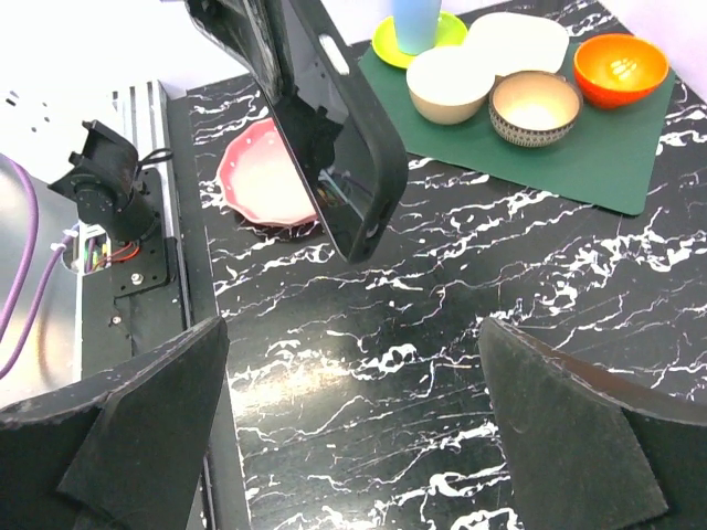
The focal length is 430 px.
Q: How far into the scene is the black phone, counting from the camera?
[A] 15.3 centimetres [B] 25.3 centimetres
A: [A] 15.3 centimetres
